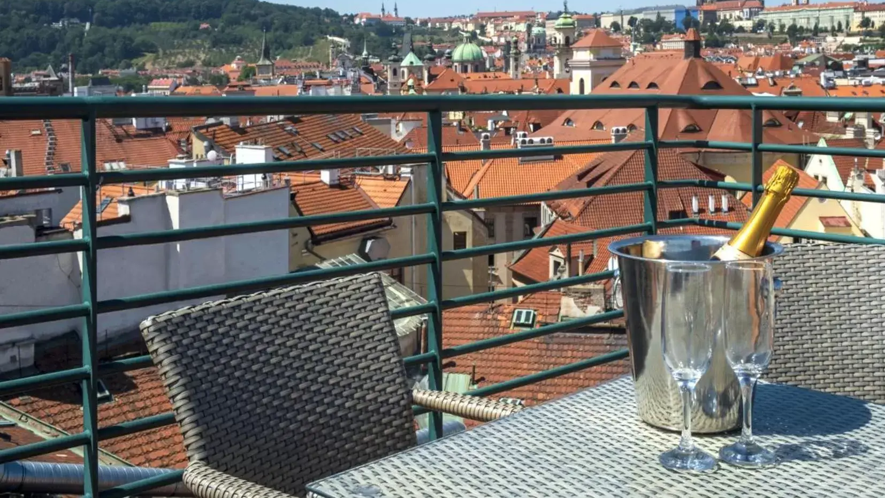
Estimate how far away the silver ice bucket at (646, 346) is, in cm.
149.4
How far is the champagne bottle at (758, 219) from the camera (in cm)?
149.2
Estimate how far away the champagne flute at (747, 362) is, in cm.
140.6
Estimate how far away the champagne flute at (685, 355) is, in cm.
139.3
